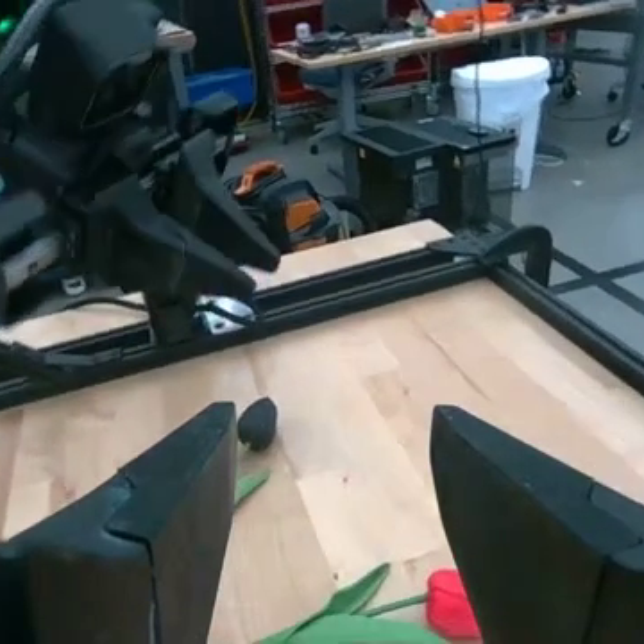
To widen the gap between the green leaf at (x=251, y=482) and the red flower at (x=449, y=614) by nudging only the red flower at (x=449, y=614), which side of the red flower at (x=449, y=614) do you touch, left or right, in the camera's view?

Left.

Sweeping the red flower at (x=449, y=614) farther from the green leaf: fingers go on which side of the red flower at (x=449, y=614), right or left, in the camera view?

Left.

